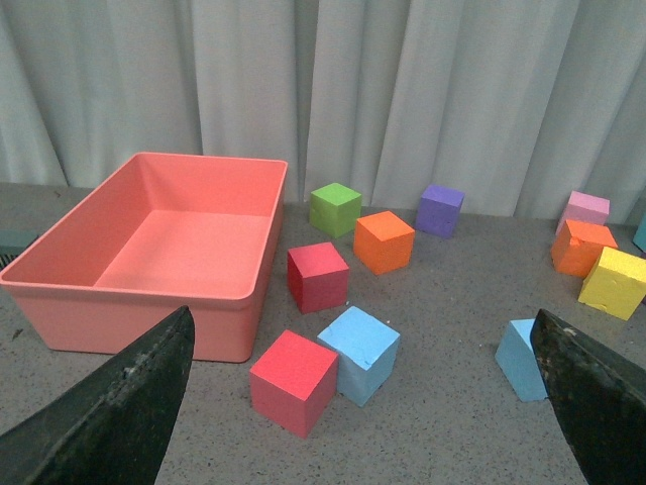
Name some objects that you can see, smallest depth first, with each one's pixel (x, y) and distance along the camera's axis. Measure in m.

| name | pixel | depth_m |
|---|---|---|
| pink cube | [293, 383] | 0.345 |
| light blue cube | [366, 348] | 0.381 |
| pink cube | [318, 276] | 0.474 |
| yellow cube | [616, 284] | 0.510 |
| orange cube | [383, 241] | 0.544 |
| orange cube | [577, 246] | 0.570 |
| green cube | [335, 208] | 0.623 |
| pink plastic bin | [164, 232] | 0.632 |
| pink cube | [580, 206] | 0.649 |
| purple cube | [439, 207] | 0.650 |
| light blue cube | [639, 238] | 0.675 |

